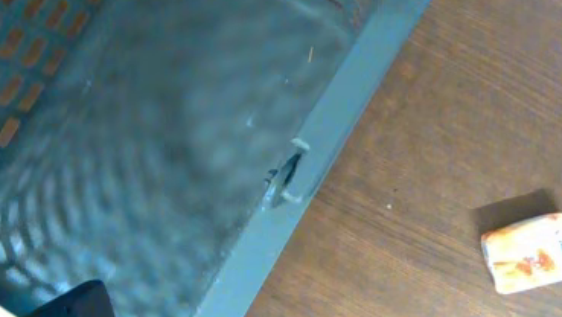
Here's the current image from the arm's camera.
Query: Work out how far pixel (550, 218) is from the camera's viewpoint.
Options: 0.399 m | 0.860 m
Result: 0.399 m
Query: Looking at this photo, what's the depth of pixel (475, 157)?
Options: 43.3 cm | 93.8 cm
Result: 43.3 cm
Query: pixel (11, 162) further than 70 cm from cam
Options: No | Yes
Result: No
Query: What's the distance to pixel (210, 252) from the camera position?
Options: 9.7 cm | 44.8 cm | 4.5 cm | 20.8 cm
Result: 44.8 cm
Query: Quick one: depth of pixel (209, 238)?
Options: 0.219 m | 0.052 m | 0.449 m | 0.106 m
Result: 0.449 m
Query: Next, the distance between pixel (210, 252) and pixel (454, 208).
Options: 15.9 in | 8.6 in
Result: 8.6 in
